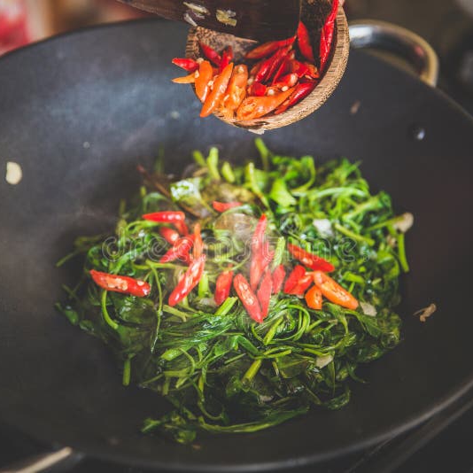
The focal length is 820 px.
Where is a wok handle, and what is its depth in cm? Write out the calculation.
Location: (397, 45)
Endpoints: (349, 21), (438, 67)
Span in pixels = √((438 − 349)² + (67 − 21)²) = 100 px
Real span ≈ 6.5 cm
Depth = focal length × real span ÷ span in pixels = 820 × 6.5 ÷ 100 = 53.3 cm
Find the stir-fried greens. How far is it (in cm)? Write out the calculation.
Location: (235, 291)
Endpoints: (73, 323), (402, 249)
Span in pixels = √((402 − 73)² + (323 − 249)²) = 337 px
Real span ≈ 19.6 cm
Depth = focal length × real span ÷ span in pixels = 820 × 19.6 ÷ 337 = 47.7 cm
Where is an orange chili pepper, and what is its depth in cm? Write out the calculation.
Location: (260, 105)
Endpoints: (236, 115), (294, 89)
Span in pixels = √((294 − 236)² + (115 − 89)²) = 64 px
Real span ≈ 3.4 cm
Depth = focal length × real span ÷ span in pixels = 820 × 3.4 ÷ 64 = 43.6 cm
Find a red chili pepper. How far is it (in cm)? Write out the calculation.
Location: (120, 283)
Endpoints: (90, 275), (149, 291)
Span in pixels = √((149 − 90)² + (291 − 275)²) = 61 px
Real span ≈ 3.5 cm
Depth = focal length × real span ÷ span in pixels = 820 × 3.5 ÷ 61 = 47.0 cm
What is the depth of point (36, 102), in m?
0.501
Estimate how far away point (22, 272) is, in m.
0.477
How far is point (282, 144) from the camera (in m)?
0.552
